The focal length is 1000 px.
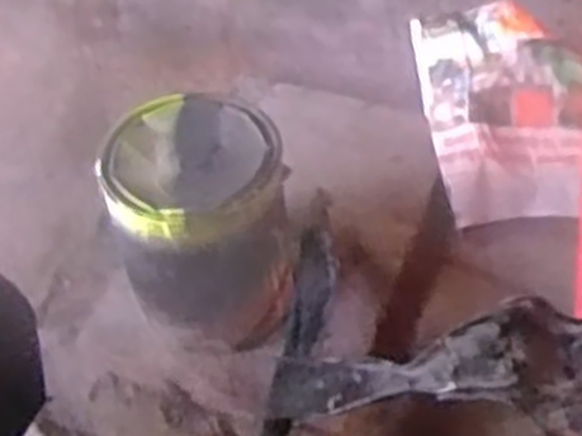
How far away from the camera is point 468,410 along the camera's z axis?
94.7 cm

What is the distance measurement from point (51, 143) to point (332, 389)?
589 millimetres

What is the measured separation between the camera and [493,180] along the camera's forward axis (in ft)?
3.561

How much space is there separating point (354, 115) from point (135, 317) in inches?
14.30

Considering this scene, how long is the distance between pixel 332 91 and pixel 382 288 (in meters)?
0.310

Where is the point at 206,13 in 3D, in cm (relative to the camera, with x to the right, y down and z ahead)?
(-11.6, -28.1, 136.7)

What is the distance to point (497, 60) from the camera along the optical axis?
3.678ft

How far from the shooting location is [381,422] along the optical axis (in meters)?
0.956

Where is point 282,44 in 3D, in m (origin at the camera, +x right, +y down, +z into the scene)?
(-0.012, -0.227, 1.311)

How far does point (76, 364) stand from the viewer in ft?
3.322

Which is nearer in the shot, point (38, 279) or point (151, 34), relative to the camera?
point (38, 279)

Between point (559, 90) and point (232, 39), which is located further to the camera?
point (232, 39)

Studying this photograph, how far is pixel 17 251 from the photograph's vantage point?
112.1cm

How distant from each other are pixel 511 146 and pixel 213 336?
0.387 m

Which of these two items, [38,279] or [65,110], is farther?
[65,110]

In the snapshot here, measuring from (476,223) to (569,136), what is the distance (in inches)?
5.66

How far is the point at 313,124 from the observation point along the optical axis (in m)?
1.189

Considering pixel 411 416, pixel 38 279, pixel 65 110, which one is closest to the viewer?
pixel 411 416

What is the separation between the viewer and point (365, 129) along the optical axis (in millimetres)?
1167

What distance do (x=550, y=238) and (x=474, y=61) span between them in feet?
0.726

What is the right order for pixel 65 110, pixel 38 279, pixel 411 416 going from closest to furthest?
pixel 411 416
pixel 38 279
pixel 65 110

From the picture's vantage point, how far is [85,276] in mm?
1078

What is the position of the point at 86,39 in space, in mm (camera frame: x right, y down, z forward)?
(-272, -238, 1329)
